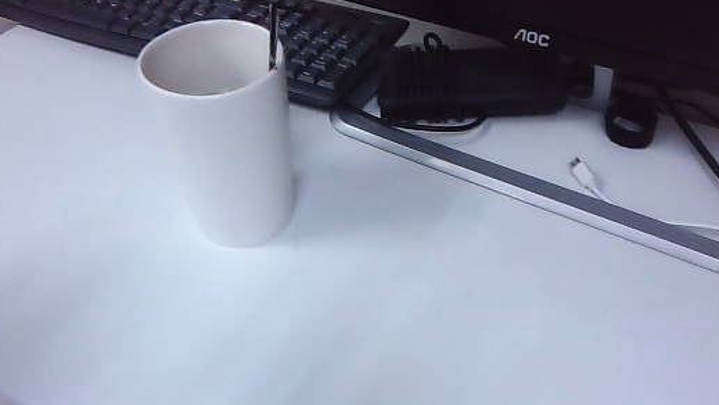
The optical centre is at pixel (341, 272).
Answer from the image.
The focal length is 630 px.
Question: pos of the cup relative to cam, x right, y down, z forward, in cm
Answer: (-6.7, -9.2, 34.0)

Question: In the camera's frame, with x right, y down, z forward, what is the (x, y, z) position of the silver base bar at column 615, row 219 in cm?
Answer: (18.4, -3.5, 42.4)

